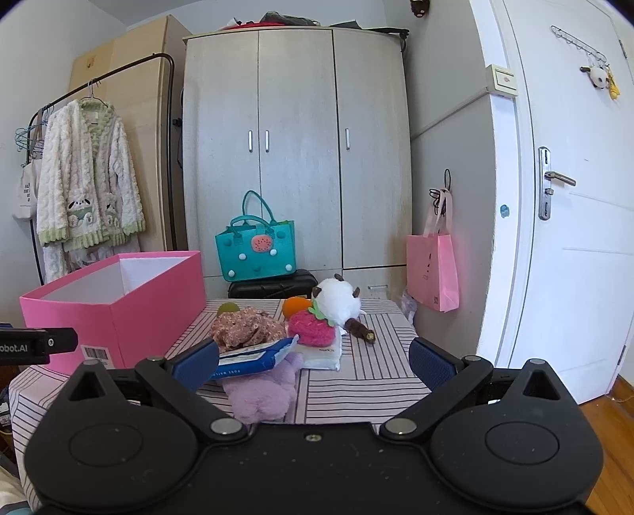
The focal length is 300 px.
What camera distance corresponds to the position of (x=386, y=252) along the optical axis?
4.340ft

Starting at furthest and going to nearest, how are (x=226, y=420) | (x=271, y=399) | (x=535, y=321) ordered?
1. (x=535, y=321)
2. (x=271, y=399)
3. (x=226, y=420)

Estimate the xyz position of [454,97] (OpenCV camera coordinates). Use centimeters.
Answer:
(47.7, -59.9, 78.4)

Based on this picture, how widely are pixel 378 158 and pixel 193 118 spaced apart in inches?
32.61

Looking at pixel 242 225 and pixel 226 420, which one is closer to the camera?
pixel 226 420

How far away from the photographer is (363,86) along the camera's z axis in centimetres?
111.2

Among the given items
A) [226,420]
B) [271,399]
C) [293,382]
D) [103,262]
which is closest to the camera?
[226,420]

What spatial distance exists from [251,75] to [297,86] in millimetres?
213

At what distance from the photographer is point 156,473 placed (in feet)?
0.133

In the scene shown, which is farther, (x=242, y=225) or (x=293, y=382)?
(x=242, y=225)

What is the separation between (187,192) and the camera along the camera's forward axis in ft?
3.785

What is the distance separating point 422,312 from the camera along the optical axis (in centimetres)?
119.8

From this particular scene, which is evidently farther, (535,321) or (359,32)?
(359,32)

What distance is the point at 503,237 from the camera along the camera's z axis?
68.4cm

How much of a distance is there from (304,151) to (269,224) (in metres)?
0.354

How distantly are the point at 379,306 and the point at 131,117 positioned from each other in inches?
56.66

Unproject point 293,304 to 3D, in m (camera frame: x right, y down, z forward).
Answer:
(-0.031, 0.047, 0.461)

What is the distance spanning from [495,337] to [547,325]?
0.216 meters

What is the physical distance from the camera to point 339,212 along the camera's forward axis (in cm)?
125.3

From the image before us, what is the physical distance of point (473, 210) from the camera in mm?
782

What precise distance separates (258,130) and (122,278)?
88.0 cm

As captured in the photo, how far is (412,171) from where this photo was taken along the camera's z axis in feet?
4.174

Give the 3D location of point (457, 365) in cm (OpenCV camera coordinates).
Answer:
(5.1, 3.2, 9.3)
